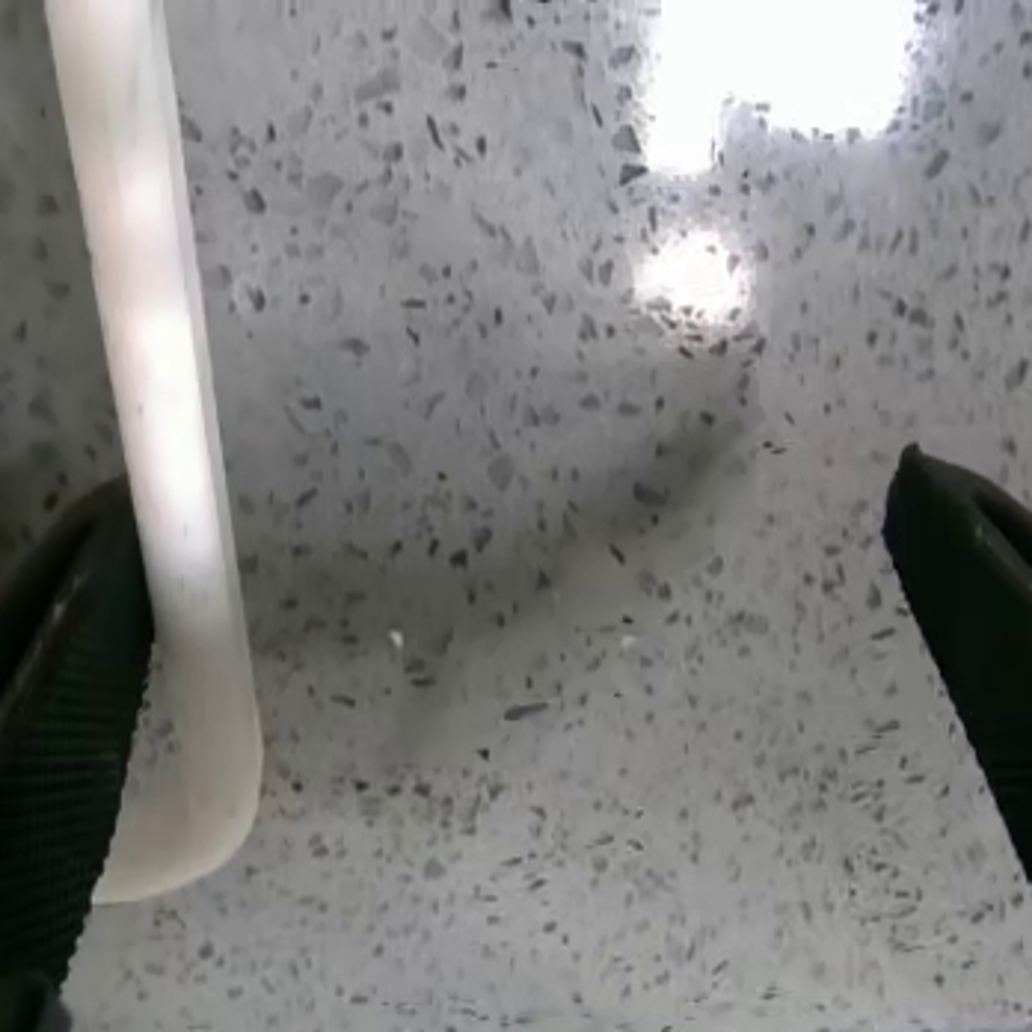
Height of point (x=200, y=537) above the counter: 3.7 centimetres
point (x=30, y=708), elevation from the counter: 7.2 centimetres
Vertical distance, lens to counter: 14.4 centimetres
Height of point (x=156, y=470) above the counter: 3.8 centimetres
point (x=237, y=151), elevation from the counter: 0.0 centimetres
